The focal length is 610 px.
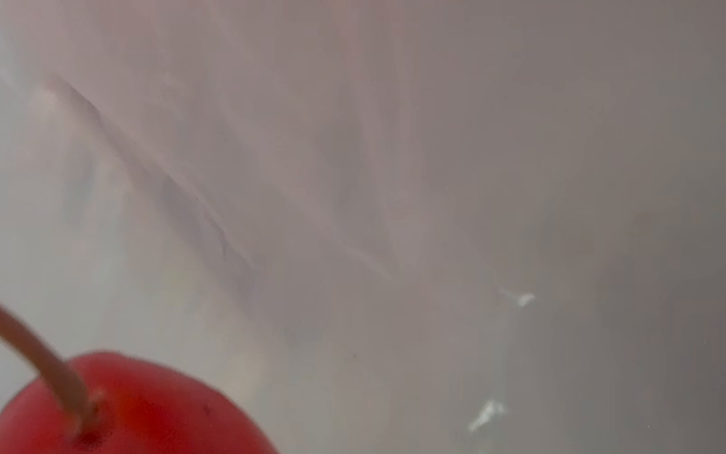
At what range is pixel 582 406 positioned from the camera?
0.18 meters

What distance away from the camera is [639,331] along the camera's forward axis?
16.6 cm

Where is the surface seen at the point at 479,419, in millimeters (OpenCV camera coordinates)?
(29, 51, 200)

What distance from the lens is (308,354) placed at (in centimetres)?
23.5

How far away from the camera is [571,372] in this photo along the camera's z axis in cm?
17.9

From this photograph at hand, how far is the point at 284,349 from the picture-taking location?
9.39 inches

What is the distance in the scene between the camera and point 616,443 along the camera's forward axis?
179 millimetres

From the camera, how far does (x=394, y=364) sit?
0.21 metres

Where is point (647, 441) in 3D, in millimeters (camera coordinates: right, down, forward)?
(60, 45, 174)

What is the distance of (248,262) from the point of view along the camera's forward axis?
9.29 inches

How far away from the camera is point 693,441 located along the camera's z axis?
168 mm
